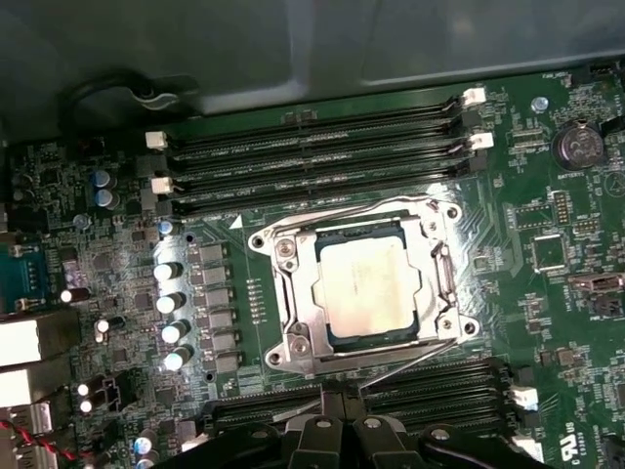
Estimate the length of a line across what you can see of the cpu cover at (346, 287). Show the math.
Physical size ≈ 8.3 cm
Opposite edges: (277, 298), (452, 271)
Size in pixels = sqrt((452 - 277)^2 + (298 - 271)^2) = 177 px
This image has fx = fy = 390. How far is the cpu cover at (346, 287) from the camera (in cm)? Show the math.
Distance from the camera = focal length * physical size / size in pixels = 390 * 8.3 / 177 = 18.3 cm
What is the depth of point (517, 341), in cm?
18.6
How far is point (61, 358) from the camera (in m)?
0.175
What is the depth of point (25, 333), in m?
0.153
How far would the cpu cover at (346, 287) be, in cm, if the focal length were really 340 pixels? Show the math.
Distance from the camera = focal length * physical size / size in pixels = 340 * 8.3 / 177 = 15.9 cm
